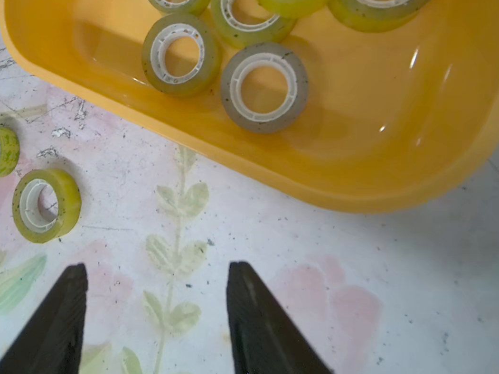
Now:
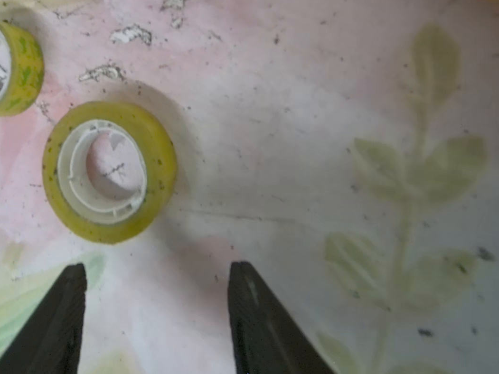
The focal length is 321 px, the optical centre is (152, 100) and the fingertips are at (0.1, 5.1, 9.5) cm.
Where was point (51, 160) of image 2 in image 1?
[16, 200]
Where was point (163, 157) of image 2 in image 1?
[67, 197]
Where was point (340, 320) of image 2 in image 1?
[153, 282]
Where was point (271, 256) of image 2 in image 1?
[123, 249]
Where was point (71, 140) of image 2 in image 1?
[27, 189]
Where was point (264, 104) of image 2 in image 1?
[119, 168]
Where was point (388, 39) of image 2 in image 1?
[168, 136]
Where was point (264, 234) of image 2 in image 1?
[119, 237]
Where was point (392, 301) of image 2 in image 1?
[175, 269]
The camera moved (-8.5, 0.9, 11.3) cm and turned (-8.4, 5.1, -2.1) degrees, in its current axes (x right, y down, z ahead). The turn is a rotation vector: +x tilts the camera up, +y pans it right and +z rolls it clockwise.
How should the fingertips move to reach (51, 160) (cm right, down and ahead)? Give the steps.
In image 1: (16, 200)
Lens distortion: small
Without the rotation = (16, 200) rotated by (8.4, -5.1, 2.1) degrees = (-17, 148)
Parallax in x = -17 - 51 = -68 px
Pixels from centre = -17 - 152 = -169 px
Depth = (focal length · move right - pixels from centre · move ahead) / parallax = (321 · (-8.5) - (-169) · 11.3) / (-68) = (-2728.5 - (-1909.7)) / (-68) = -818.8 / (-68) = 12.0 cm
Right of the camera ≈ -3.8 cm
Down from the camera ≈ 2.1 cm
Offset = (right, down, depth) - fingertips = (-3.8, 2.1, 12.0) - (0.1, 5.1, 9.5) = (-3.9, -3.0, 2.5) cm
Would closing now pinch that exact spot? no
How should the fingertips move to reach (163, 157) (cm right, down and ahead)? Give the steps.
In image 1: (67, 197)
Lens distortion: small
Without the rotation = (67, 197) rotated by (8.4, -5.1, 2.1) degrees = (36, 146)
Parallax in x = 36 - 163 = -127 px
Pixels from centre = 36 - 152 = -116 px
Depth = (focal length · move right - pixels from centre · move ahead) / parallax = (321 · (-8.5) - (-116) · 11.3) / (-127) = (-2728.5 - (-1310.8)) / (-127) = -1417.7 / (-127) = 11.2 cm
Right of the camera = (x - centre x) · depth / focal length = (163 - 152) · 11.2 / 321 = 0.4 cm
Down from the camera = (y - centre y) · depth / focal length = (157 - 100) · 11.2 / 321 = 2.0 cm
Offset = (right, down, depth) - fingertips = (0.4, 2.0, 11.2) - (0.1, 5.1, 9.5) = (0.3, -3.1, 1.7) cm
Would closing now pinch that exact spot? no
